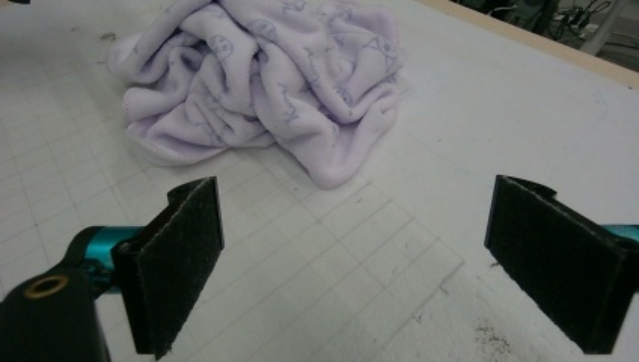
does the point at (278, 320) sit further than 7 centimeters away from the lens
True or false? True
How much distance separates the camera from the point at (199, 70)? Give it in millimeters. Approximately 229 millimeters
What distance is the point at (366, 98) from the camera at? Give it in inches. Approximately 10.8 inches
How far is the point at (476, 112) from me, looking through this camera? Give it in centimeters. Approximately 27.8 centimeters
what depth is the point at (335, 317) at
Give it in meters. Approximately 0.172 meters
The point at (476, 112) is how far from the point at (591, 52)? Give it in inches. Approximately 67.1 inches
